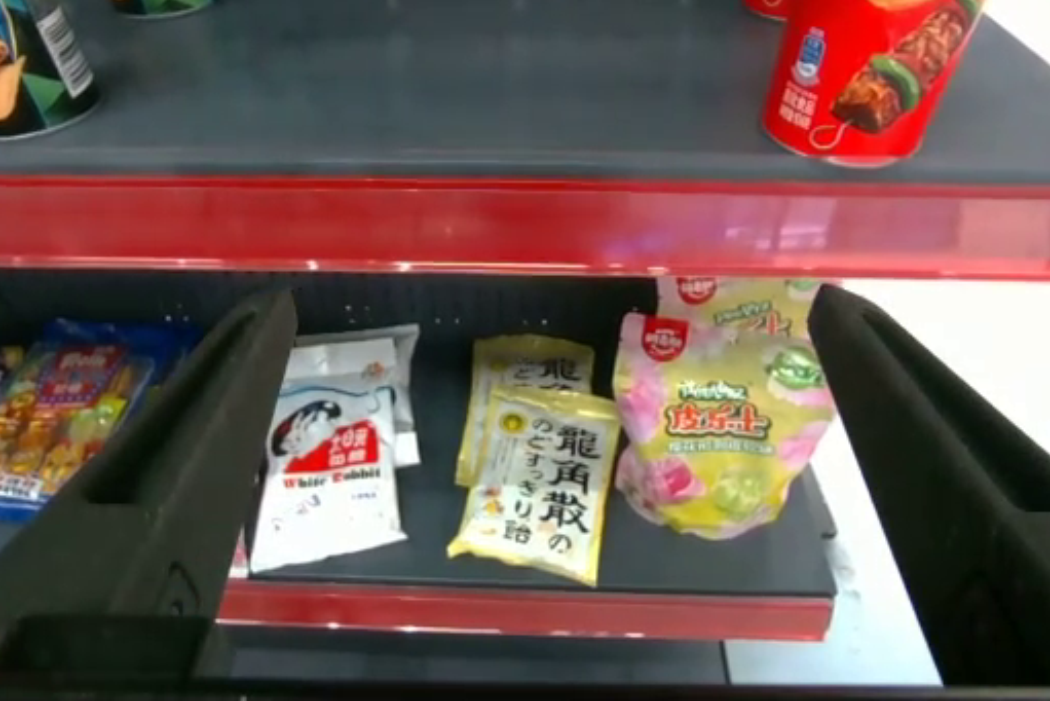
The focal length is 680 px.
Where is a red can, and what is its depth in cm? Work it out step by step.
Pixel: (884, 15)
Edges: (789, 22), (952, 74)
Apparent size = sqrt((952 - 789)^2 + (74 - 22)^2) = 171 px
Actual size ≈ 6.4 cm
Depth = focal length * actual size / apparent size = 680 * 6.4 / 171 = 25.5 cm
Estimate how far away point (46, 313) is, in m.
0.783
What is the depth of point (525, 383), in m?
0.708
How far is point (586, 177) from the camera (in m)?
0.273
